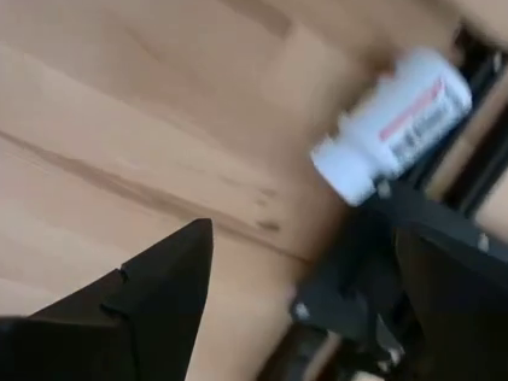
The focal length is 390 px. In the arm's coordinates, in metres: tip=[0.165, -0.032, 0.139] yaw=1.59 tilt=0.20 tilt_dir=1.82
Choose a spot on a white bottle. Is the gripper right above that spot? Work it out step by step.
White bottle: pixel (397, 125)
Where the gripper would land: (243, 122)
Offset right in the image ≈ 0.082 m
Offset up in the image ≈ 0.004 m
Image right, in the arm's axes = (cos(yaw), sin(yaw)) = (cos(1.59), sin(1.59)) = (-0.019, 1.000)
Image up, in the arm's axes = (-sin(yaw), cos(yaw)) = (-1.000, -0.019)
Move = offset right × image right + offset up × image up = 0.082 × (-0.019, 1.000) + 0.004 × (-1.000, -0.019) = (-0.006, 0.082) m
Target = tip + move = (0.165, -0.032) + (-0.006, 0.082) = (0.159, 0.050) m
Distance to move = √((-0.006)² + 0.082²) = 0.082 m
Lined up (within 0.02 m)? 0.082 ≥ 0.02, so no
